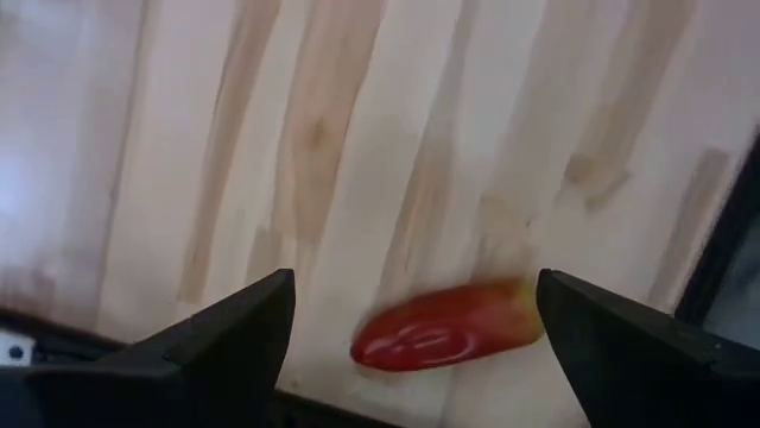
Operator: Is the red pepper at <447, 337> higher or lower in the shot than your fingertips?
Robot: lower
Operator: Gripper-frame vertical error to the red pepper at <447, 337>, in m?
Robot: down by 0.087
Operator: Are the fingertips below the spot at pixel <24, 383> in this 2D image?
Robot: no
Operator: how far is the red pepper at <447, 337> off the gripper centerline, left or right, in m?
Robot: right by 0.027
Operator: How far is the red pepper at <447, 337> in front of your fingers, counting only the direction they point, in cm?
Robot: 9.2
